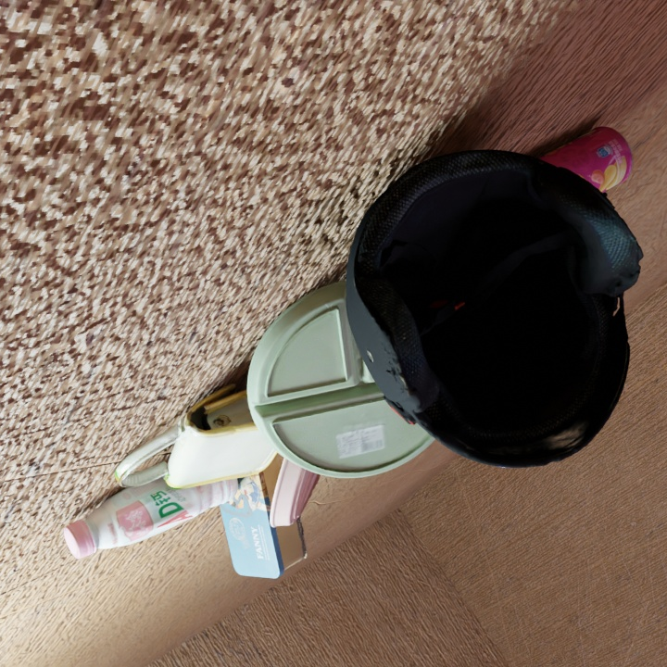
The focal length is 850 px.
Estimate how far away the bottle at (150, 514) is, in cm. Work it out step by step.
Endpoints: (68, 549), (235, 479)
Real span: about 21.3 cm
Span in pixels = sqrt((235 - 68)^2 + (549 - 479)^2) = 181 px
Distance = focal length * real span / span in pixels = 850 * 21.3 / 181 = 100.0 cm
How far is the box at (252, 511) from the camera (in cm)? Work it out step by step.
Endpoints: (244, 477), (277, 578)
Real span: about 13.7 cm
Span in pixels = sqrt((277 - 244)^2 + (578 - 477)^2) = 106 px
Distance = focal length * real span / span in pixels = 850 * 13.7 / 106 = 109.9 cm
